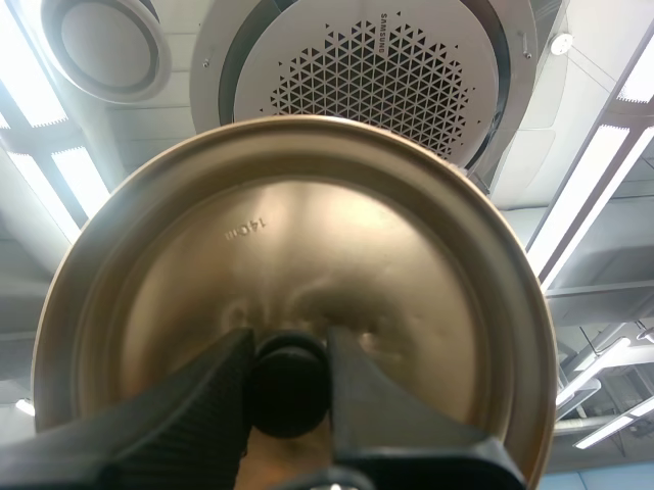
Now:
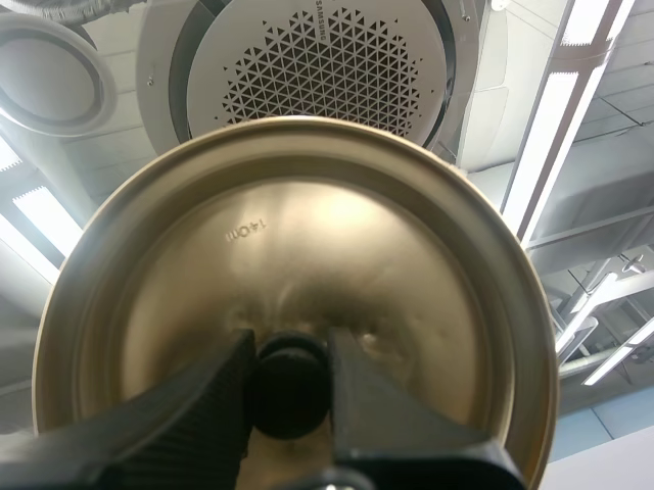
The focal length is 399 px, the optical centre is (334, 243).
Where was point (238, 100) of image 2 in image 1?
[286, 97]
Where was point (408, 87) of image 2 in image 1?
[455, 113]
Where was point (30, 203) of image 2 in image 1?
[67, 161]
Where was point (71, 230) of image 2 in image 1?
[99, 195]
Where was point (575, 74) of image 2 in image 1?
[626, 130]
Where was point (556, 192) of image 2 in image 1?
[583, 245]
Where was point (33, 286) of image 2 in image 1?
[53, 242]
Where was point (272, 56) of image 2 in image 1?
[328, 60]
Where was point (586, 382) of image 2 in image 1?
[577, 444]
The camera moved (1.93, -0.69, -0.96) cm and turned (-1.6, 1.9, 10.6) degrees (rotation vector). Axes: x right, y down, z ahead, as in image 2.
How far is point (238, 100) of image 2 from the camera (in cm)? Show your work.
Same point in image 1: (286, 97)
Lens distortion: small
Without the rotation = (286, 97) rotated by (1.6, -1.9, -10.6) degrees = (244, 96)
Shift in x = 244 - 238 = 6 px, too small to triangulate
Depth: about 103.7 cm
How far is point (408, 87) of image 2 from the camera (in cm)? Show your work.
Same point in image 1: (455, 113)
Lens distortion: small
Without the rotation = (455, 113) rotated by (1.6, -1.9, -10.6) degrees = (415, 83)
Shift in x = 415 - 408 = 7 px, too small to triangulate
Depth: about 113.2 cm
